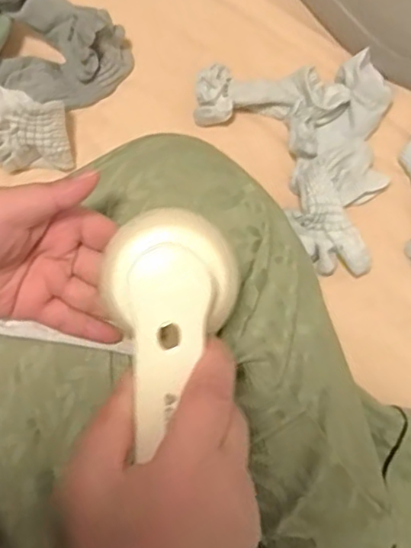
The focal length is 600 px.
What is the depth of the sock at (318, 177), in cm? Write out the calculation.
Opposite edges: (361, 50), (360, 276)
Actual span ~ 22.2 cm
Apparent span = sqrt((361 - 360)**2 + (276 - 50)**2) = 226 px
Depth = focal length * actual span / apparent span = 600 * 22.2 / 226 = 58.9 cm
